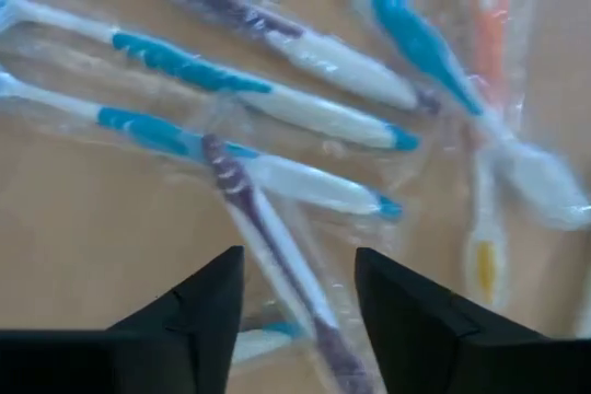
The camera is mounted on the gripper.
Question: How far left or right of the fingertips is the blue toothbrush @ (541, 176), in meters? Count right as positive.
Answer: +0.090

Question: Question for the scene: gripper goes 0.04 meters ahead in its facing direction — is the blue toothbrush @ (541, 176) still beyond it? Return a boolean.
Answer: false

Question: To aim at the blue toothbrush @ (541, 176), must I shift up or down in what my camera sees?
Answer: up

